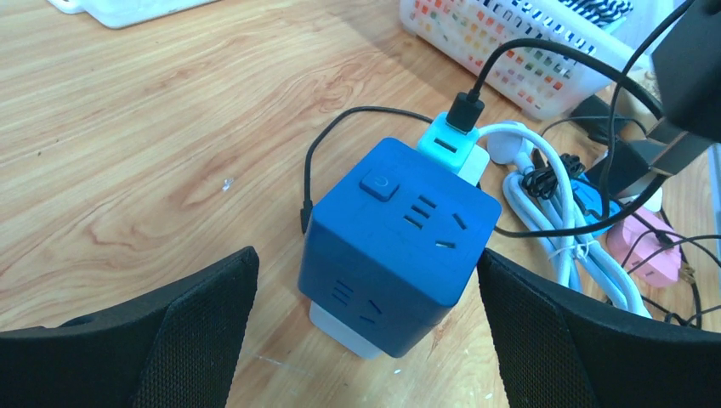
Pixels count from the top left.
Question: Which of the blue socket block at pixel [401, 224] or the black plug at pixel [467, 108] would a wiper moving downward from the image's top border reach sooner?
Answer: the black plug

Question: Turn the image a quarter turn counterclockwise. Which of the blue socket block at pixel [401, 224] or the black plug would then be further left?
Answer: the black plug

